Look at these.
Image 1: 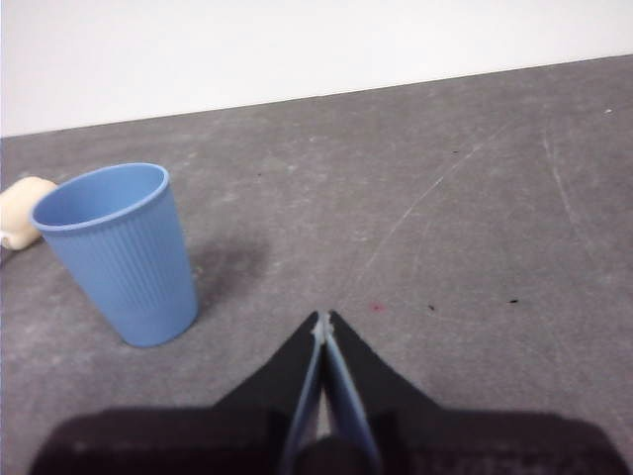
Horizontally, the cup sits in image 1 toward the left.
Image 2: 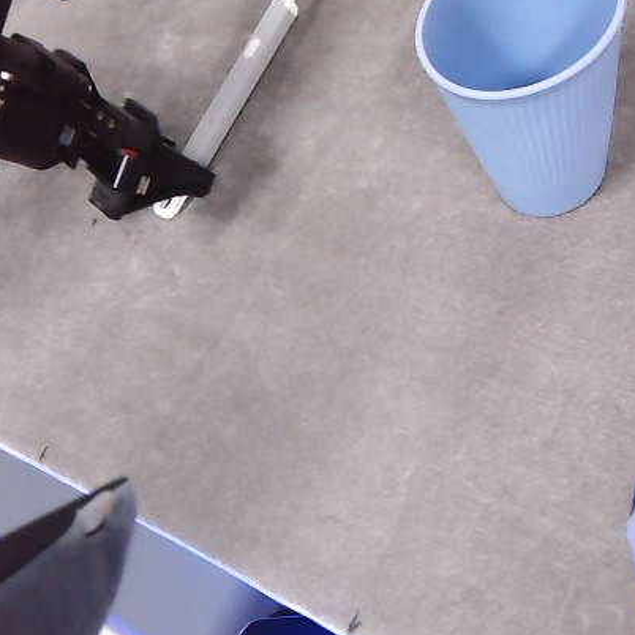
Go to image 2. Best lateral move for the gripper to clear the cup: left.
